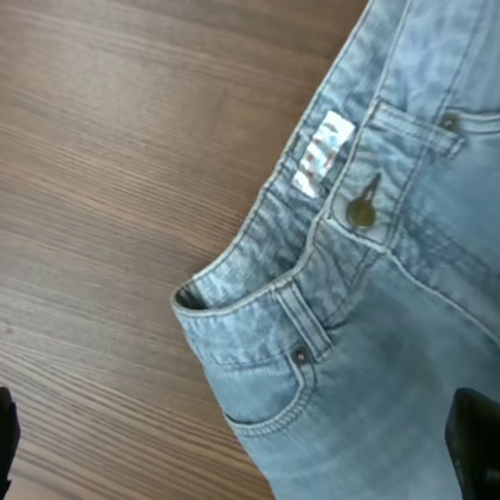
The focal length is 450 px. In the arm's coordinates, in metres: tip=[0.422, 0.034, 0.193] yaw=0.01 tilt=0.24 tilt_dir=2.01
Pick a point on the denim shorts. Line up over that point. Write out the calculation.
Denim shorts: at (489, 285)
Where the gripper would land: (263, 240)
Gap right in the picture ~ 0.143 m
Gap up in the picture ~ -0.030 m
Picture right, in the arm's axes = (cos(yaw), sin(yaw)) = (cos(0.01), sin(0.01)) = (1.000, 0.010)
Picture up, in the arm's axes = (-sin(yaw), cos(yaw)) = (-0.010, 1.000)
Move = gap right * picture right + gap up * picture up = 0.143 * (1.000, 0.010) + (-0.030) * (-0.010, 1.000) = (0.143, -0.029) m
Target = tip + move = (0.422, 0.034) + (0.143, -0.029) = (0.565, 0.005) m
Length of the move = sqrt(0.143**2 + (-0.029)**2) = 0.146 m
Already lined up (within 0.02 m)? 0.146 >= 0.02, so no
